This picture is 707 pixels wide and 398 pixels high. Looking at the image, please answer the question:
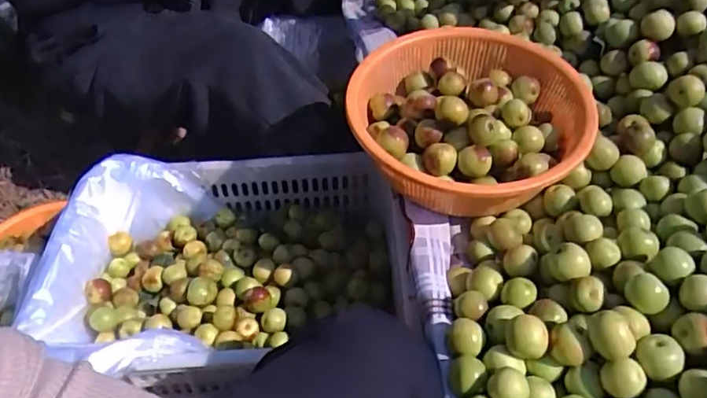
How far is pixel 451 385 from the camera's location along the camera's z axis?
497 millimetres

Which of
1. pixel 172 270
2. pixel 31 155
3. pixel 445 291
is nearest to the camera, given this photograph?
pixel 445 291

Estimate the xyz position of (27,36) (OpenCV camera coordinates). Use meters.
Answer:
(-0.625, -0.310, 1.059)

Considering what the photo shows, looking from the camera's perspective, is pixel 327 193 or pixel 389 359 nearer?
pixel 389 359

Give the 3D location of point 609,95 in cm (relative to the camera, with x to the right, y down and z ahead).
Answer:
(32.7, -13.4, 74.5)

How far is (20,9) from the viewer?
107.5 centimetres

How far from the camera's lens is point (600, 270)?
546mm

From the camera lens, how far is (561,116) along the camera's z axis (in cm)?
70.6

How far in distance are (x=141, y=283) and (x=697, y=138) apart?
0.733m

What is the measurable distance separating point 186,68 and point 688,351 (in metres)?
0.777

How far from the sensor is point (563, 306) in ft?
1.730

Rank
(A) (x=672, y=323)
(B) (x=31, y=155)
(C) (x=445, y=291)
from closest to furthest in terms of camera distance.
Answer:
(A) (x=672, y=323)
(C) (x=445, y=291)
(B) (x=31, y=155)

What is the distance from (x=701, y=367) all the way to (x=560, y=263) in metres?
0.129

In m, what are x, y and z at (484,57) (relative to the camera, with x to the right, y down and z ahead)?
(0.169, -0.185, 0.745)

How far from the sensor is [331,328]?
49.6 centimetres

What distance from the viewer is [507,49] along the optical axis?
2.399ft

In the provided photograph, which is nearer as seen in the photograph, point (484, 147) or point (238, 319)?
point (484, 147)

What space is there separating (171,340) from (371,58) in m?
0.402

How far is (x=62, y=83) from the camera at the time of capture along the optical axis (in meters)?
1.072

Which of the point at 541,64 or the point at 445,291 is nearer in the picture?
the point at 445,291

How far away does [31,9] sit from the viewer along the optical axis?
1.064m

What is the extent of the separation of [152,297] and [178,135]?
549 mm

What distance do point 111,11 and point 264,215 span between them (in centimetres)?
48.7
